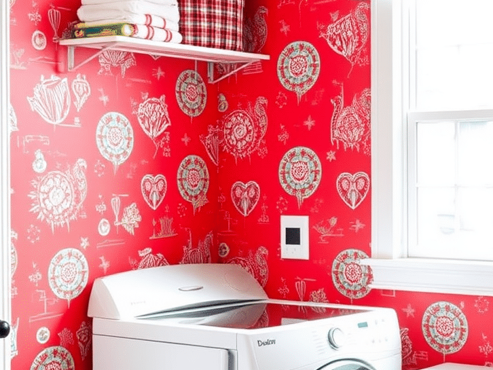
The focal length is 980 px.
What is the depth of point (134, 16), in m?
2.99
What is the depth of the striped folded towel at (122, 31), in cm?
298.0
